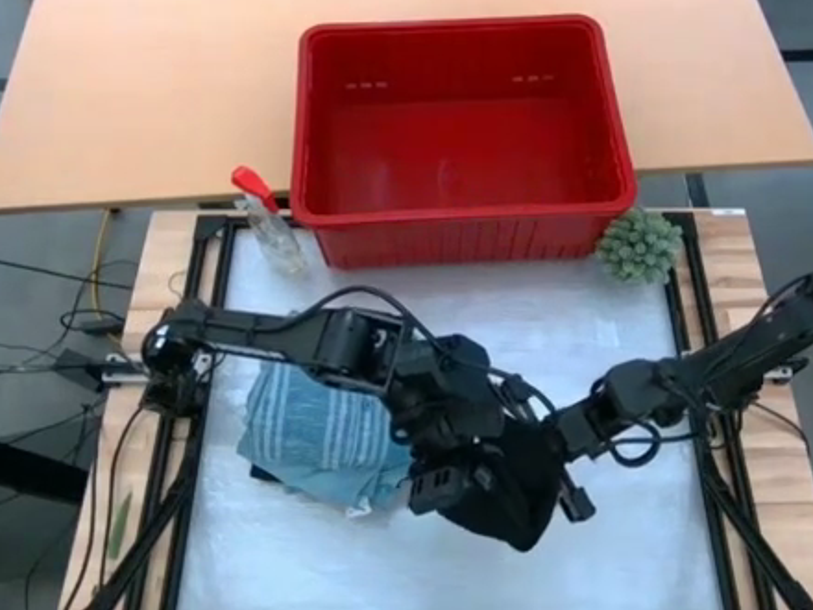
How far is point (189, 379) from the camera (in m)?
0.91
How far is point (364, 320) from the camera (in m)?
0.57
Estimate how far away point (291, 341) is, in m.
0.57
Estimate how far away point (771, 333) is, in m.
0.67
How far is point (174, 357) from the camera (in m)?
0.65
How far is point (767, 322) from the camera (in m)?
0.67
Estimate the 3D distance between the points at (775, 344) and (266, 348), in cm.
55.8
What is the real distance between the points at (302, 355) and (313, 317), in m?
0.04
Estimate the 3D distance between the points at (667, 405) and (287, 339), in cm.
45.1
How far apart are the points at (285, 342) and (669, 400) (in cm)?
45.4
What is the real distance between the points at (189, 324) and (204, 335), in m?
0.03
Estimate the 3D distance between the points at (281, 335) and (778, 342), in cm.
54.6
